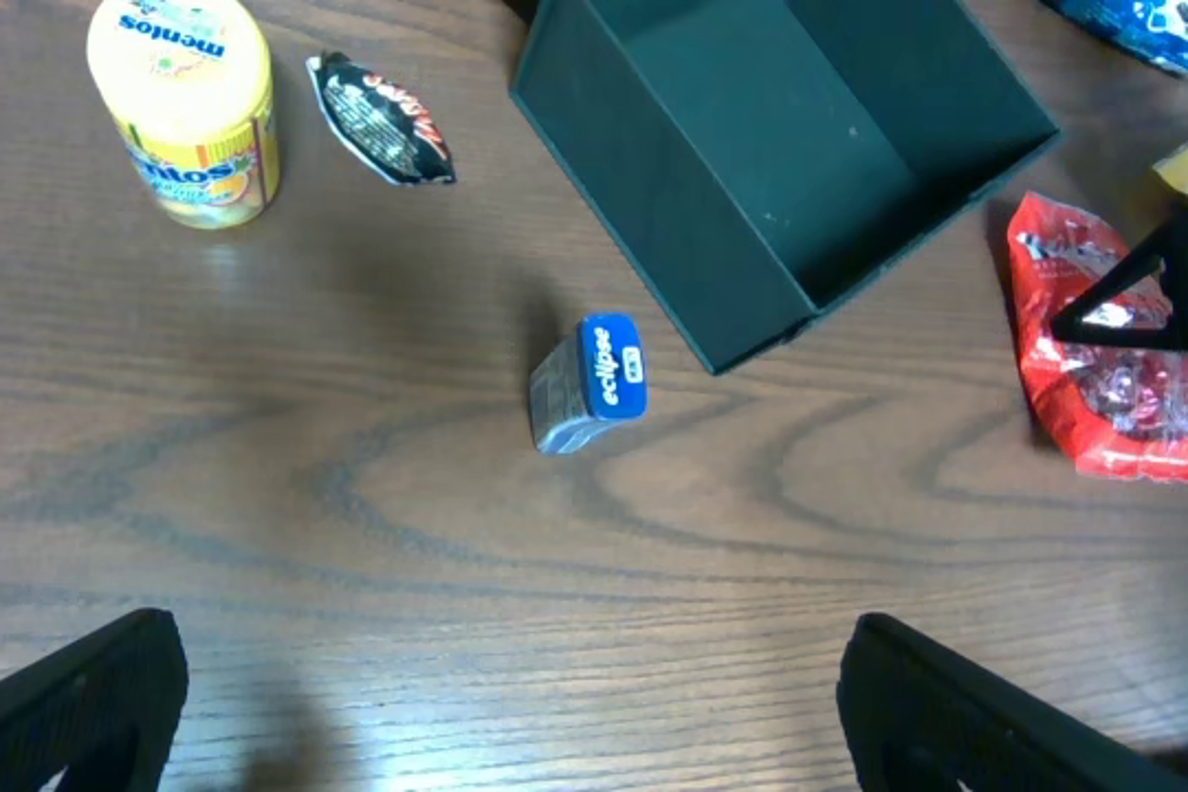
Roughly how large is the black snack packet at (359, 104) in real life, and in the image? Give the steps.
True size ≈ 8.4 cm
Edge pixels: (307, 59), (449, 181)
Size in the image = √((449 - 307)² + (181 - 59)²) = 187 px
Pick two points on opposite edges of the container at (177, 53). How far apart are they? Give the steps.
True size ≈ 5.1 cm
Edge pixels: (113, 118), (271, 106)
Size in the image = √((271 - 113)² + (118 - 106)²) = 158 px
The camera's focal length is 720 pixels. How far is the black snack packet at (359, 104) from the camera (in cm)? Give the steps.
Depth = focal length × true size / size in the image = 720 × 8.4 / 187 = 32.3 cm
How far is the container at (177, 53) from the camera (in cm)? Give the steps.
Depth = focal length × true size / size in the image = 720 × 5.1 / 158 = 23.2 cm
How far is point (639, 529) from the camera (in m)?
0.33
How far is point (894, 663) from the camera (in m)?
0.08
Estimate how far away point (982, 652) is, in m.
0.35
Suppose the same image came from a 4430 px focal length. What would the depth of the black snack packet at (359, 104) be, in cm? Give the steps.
Depth = focal length × true size / size in the image = 4430 × 8.4 / 187 = 199.0 cm
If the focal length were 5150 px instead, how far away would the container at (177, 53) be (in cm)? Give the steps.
Depth = focal length × true size / size in the image = 5150 × 5.1 / 158 = 166.2 cm
